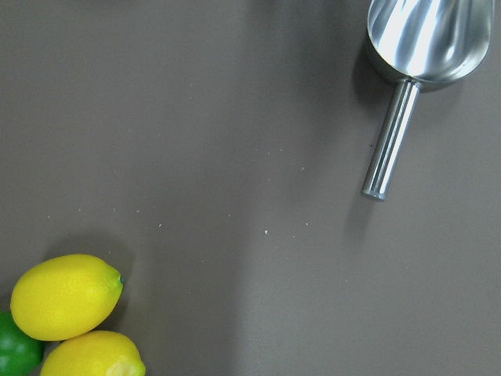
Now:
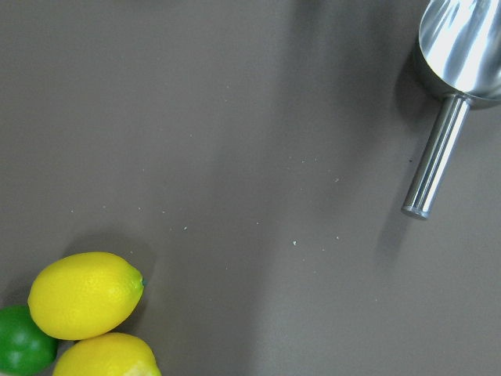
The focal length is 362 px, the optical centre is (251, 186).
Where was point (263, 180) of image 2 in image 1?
[232, 173]
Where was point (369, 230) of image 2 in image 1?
[336, 214]
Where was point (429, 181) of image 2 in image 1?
[384, 164]
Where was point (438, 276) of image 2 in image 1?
[404, 254]
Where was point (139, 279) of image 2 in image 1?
[117, 277]
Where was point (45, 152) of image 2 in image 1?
[16, 160]
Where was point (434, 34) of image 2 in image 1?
[385, 19]
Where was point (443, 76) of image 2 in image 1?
[394, 62]
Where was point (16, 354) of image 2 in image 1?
[3, 358]
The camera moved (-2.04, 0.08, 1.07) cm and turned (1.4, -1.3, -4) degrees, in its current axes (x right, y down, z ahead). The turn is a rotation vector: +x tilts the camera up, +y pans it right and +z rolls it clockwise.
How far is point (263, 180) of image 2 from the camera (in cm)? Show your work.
Match in image 1: (232, 173)
Lens distortion: small
With the camera's turn undone = (232, 173) rotated by (-1.4, 1.3, 4) degrees = (241, 181)
Shift in x = 241 − 263 = -22 px
Pixels from centre = 241 − 251 = -10 px
Depth = (focal length × move right − pixels from centre × move ahead) ÷ shift = (362 × (-2.04) − (-10) × 1.07) ÷ (-22) = (-738.48 − (-10.7)) ÷ (-22) = -727.78 ÷ (-22) = 33.1 cm
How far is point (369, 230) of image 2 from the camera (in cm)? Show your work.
Match in image 1: (336, 214)
Lens distortion: small
With the camera's turn undone = (336, 214) rotated by (-1.4, 1.3, 4) degrees = (342, 229)
Shift in x = 342 − 369 = -27 px
Pixels from centre = 342 − 251 = 91 px
Depth = (focal length × move right − pixels from centre × move ahead) ÷ shift = (362 × (-2.04) − 91 × 1.07) ÷ (-27) = (-738.48 − 97.37) ÷ (-27) = -835.85 ÷ (-27) = 31.0 cm
